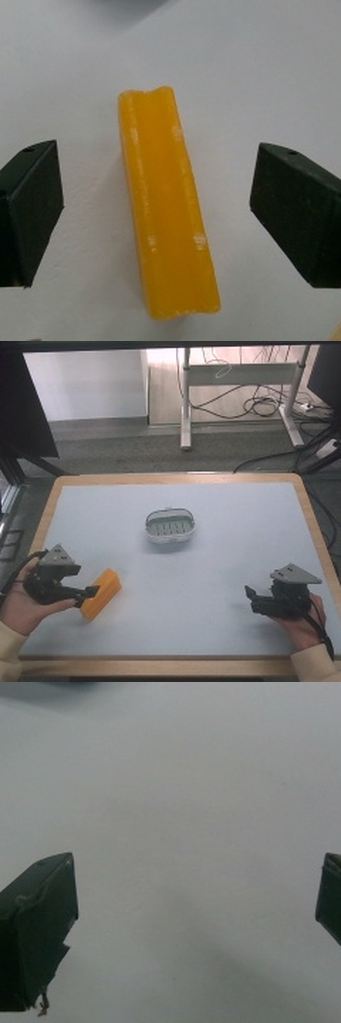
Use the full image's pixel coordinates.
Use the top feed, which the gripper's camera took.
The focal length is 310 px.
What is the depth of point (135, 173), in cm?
14.2
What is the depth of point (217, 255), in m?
0.192
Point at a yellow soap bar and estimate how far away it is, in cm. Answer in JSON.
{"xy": [165, 206], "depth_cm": 13.5}
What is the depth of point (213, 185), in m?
0.209
